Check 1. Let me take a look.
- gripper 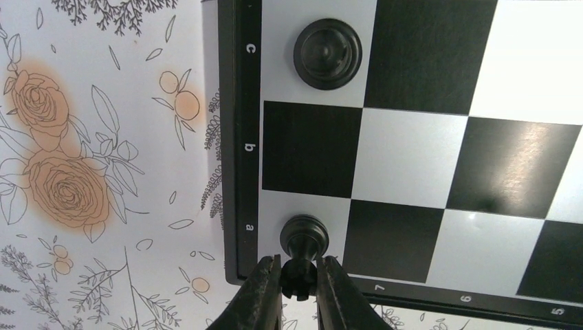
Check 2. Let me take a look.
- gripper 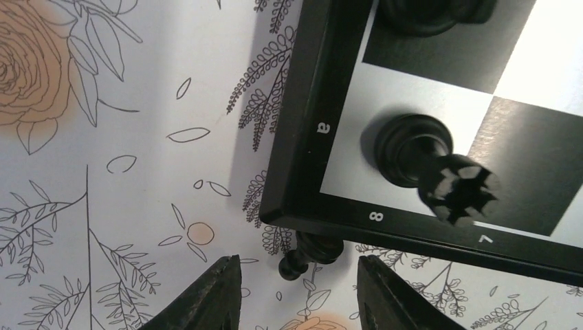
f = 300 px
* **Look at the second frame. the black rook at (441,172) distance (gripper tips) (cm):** 6
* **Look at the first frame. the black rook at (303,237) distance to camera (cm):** 10
